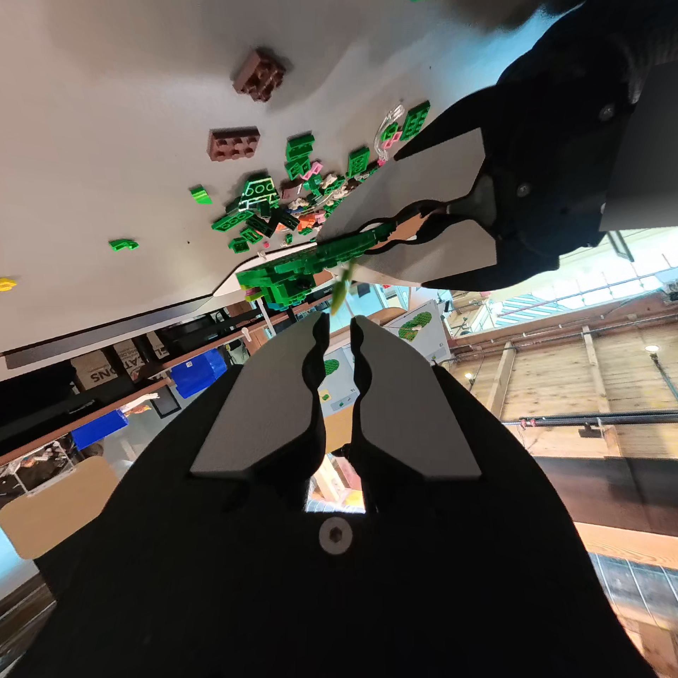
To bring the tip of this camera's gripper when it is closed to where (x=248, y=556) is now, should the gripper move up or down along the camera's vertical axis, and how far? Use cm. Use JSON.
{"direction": "down", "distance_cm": 4.6}

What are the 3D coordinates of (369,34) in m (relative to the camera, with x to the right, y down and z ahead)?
(0.013, -0.129, 0.120)

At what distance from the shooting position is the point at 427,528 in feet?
0.165

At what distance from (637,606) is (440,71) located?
2291 mm

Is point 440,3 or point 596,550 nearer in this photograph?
point 440,3

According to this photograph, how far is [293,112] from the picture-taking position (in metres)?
0.145

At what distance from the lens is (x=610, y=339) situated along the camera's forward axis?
4866 millimetres

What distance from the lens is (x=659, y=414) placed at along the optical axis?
8.581 feet

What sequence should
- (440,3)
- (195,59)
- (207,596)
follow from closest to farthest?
1. (207,596)
2. (195,59)
3. (440,3)

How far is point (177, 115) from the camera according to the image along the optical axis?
117 mm

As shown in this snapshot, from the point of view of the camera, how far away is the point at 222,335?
1.837m

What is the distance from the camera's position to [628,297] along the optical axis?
183.76 inches

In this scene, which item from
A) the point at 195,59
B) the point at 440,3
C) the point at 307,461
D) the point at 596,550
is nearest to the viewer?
the point at 307,461

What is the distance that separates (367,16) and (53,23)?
0.341 ft

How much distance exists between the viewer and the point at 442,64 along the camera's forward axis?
16.3 cm

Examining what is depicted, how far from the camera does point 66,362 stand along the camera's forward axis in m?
1.553

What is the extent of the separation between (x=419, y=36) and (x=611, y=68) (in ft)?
0.280

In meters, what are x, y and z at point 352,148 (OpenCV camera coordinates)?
(0.010, -0.141, 0.211)

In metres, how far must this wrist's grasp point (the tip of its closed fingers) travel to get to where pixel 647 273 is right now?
7.304

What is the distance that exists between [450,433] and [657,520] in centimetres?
266.4

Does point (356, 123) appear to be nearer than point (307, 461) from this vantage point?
No

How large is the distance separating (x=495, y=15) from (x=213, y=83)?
0.483 ft

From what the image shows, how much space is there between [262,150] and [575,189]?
0.163 metres

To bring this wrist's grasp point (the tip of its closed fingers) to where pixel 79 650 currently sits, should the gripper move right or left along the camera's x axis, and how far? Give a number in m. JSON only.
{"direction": "left", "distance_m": 0.035}

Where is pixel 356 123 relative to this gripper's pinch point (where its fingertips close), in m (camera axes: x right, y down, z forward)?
(0.011, -0.127, 0.037)

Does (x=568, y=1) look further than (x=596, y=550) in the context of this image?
No

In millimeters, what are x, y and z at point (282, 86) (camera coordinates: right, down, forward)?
(-25, -112, 126)
